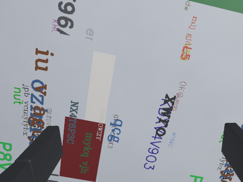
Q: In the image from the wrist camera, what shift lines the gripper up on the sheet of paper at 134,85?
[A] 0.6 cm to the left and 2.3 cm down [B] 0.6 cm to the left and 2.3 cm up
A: [B] 0.6 cm to the left and 2.3 cm up
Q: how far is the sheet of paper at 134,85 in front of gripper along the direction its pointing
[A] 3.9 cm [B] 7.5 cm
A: [A] 3.9 cm
